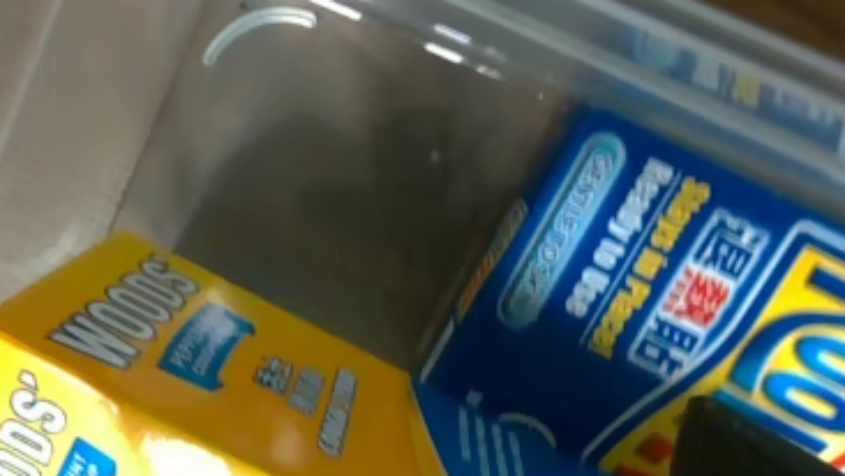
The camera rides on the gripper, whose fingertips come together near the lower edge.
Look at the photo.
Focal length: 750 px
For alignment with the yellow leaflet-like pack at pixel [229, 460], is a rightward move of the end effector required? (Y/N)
N
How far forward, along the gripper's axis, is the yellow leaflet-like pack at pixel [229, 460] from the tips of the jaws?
1.5 cm
